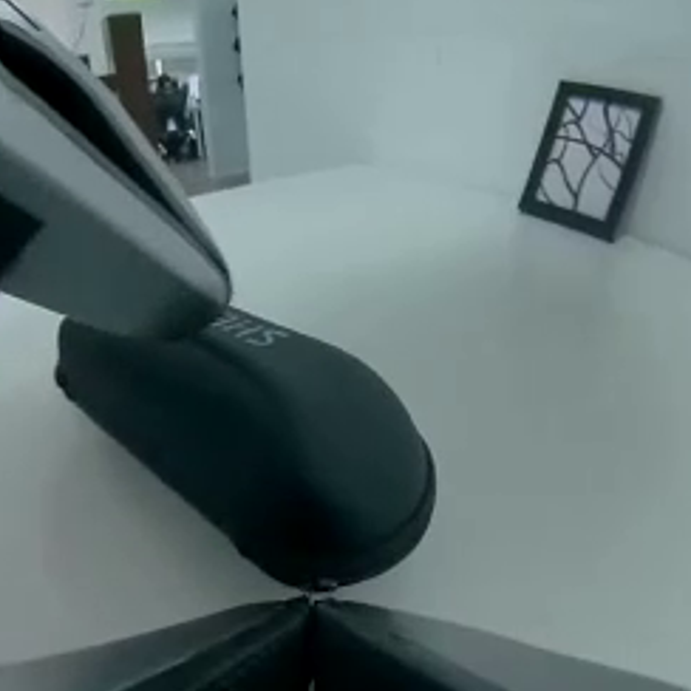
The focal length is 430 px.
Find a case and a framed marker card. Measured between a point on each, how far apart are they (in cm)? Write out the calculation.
Case: at (250, 426), depth ≈ 10.9 cm
Framed marker card: at (587, 154), depth ≈ 35.9 cm
Difference across the image ≈ 38.4 cm
Depth difference = 35.9 - 10.9 = 25.0 cm
Straight-line distance = √(difference across the image² + depth difference²) = √(38.4² + 25.0²) = 45.8 cm
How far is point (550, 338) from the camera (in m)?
0.238
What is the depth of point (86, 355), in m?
0.145
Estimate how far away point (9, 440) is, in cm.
17.7
